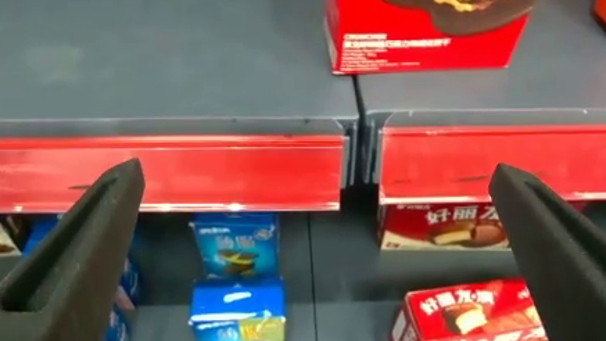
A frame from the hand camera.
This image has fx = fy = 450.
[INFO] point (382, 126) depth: 0.228 m.
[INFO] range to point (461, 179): 0.235 m.
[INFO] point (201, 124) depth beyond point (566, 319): 0.136 m.
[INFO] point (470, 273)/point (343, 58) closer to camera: Point (343, 58).
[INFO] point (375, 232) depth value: 0.664 m.
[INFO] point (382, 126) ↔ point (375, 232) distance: 0.455 m.
